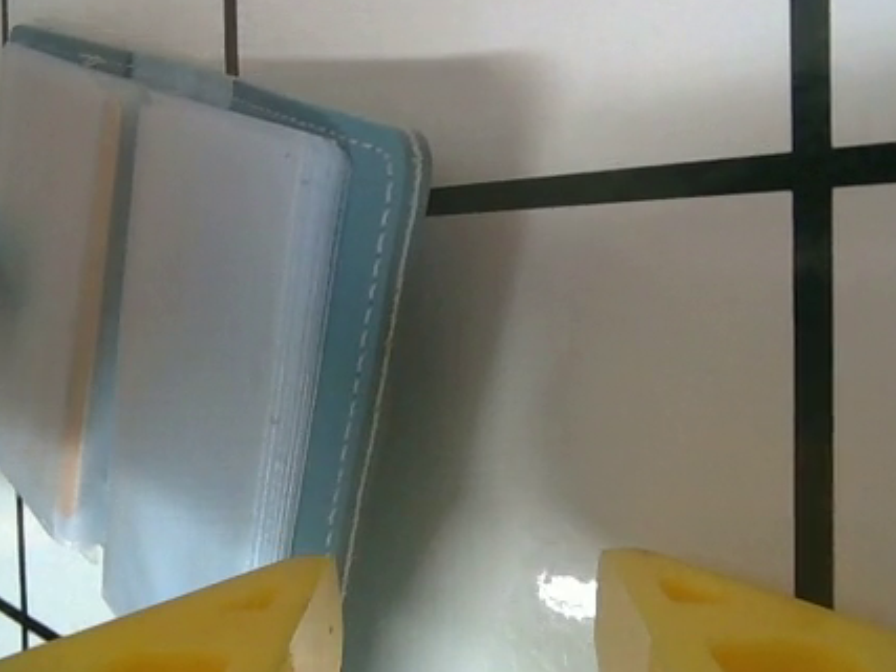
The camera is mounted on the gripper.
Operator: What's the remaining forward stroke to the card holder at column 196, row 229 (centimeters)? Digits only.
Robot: 4.4
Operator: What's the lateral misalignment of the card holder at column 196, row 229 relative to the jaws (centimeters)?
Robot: 3.9 to the left
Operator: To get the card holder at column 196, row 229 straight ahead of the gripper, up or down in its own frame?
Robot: up
